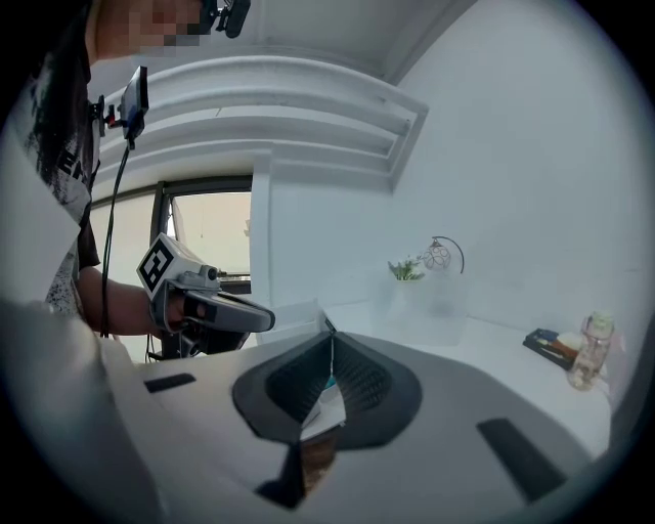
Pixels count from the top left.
Along the camera's viewing axis, the surface at (311, 166) is 969 mm out.
Between the surface at (220, 190) and the surface at (452, 143), the object deeper in the scene is the surface at (220, 190).
From the viewpoint of this photo, the surface at (214, 247) is 1137 mm away.
